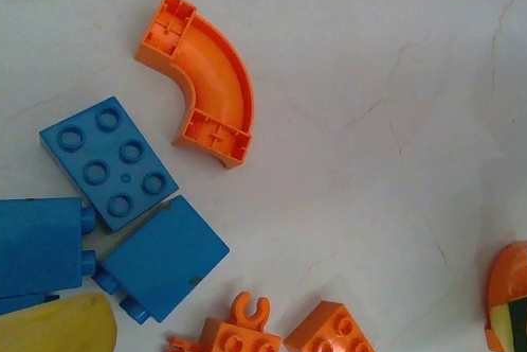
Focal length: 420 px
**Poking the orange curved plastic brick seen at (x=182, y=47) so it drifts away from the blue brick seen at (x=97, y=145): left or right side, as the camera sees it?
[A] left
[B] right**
[A]

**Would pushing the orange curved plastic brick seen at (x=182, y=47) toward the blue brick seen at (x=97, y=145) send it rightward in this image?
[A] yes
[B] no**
[B]

